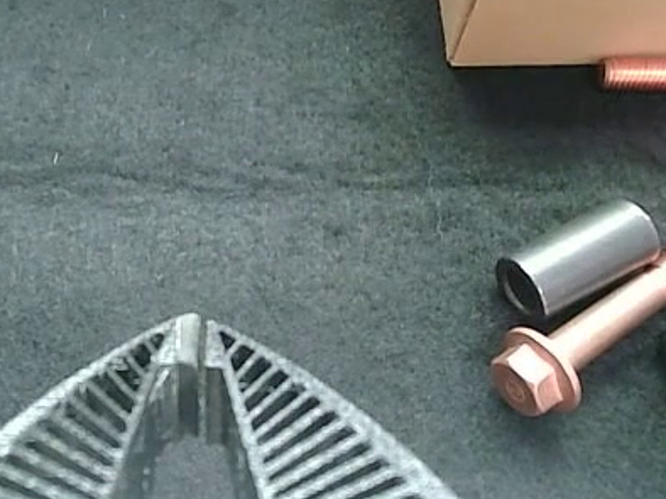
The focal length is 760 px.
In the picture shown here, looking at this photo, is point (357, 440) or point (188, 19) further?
point (188, 19)

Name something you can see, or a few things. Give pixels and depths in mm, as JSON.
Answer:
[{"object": "bolt", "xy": [612, 323], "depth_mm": 171}]

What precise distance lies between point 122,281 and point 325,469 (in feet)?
0.315

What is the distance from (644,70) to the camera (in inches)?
8.06

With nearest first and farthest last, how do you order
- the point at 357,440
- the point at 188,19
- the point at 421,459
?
1. the point at 357,440
2. the point at 421,459
3. the point at 188,19

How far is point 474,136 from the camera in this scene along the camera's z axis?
7.88 inches

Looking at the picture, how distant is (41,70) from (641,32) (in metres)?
0.155

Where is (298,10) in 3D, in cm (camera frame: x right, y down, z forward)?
(-1.0, -6.7, 21.3)

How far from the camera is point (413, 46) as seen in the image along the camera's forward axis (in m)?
0.210

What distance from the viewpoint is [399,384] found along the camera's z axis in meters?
0.172

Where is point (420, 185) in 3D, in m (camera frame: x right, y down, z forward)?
(0.022, -0.016, 0.193)

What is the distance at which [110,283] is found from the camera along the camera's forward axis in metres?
0.175

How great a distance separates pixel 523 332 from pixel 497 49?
0.257 ft

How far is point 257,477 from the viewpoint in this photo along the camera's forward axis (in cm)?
9.3

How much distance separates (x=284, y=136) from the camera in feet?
0.642

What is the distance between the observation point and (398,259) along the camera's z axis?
0.184 meters
